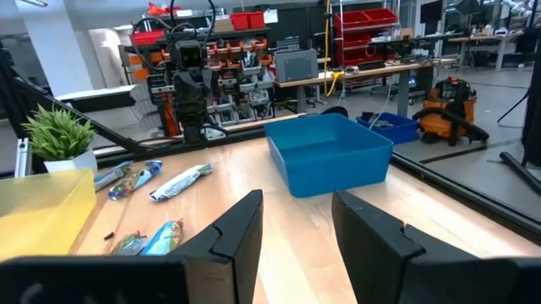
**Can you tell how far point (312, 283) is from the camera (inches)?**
12

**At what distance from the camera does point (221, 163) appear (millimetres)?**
642

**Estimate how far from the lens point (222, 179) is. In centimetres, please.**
56

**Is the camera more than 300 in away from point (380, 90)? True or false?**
false

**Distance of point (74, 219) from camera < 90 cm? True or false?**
true

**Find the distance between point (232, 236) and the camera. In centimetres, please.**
7

